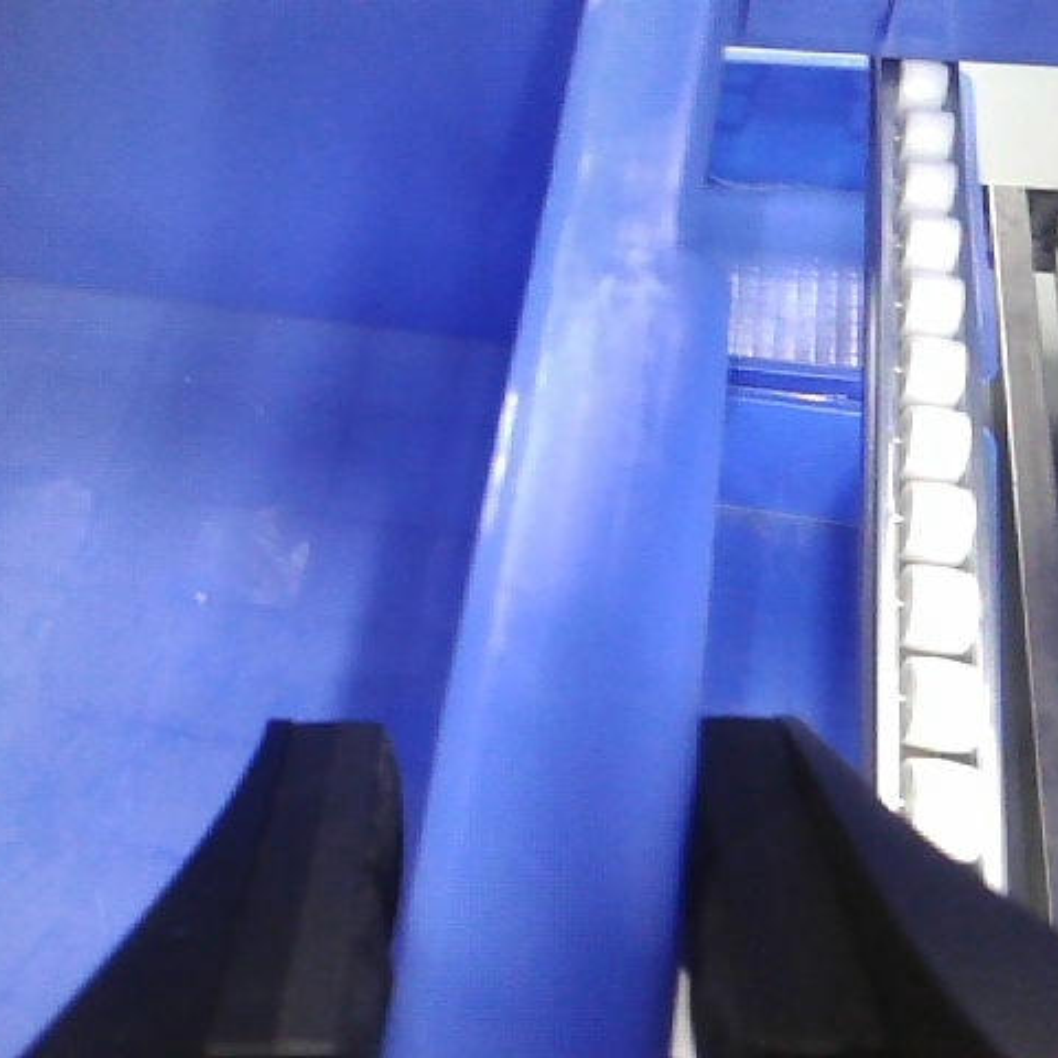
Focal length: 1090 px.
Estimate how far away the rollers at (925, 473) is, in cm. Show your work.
Real size ≈ 3.8 cm
Edges: (878, 475), (981, 471)
Size in the image = √((981 - 878)² + (475 - 471)²) = 103 px
Depth = focal length · real size / size in the image = 1090 · 3.8 / 103 = 40.2 cm
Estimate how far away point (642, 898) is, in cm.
9.3
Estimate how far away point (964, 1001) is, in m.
0.06
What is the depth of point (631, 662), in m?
0.10
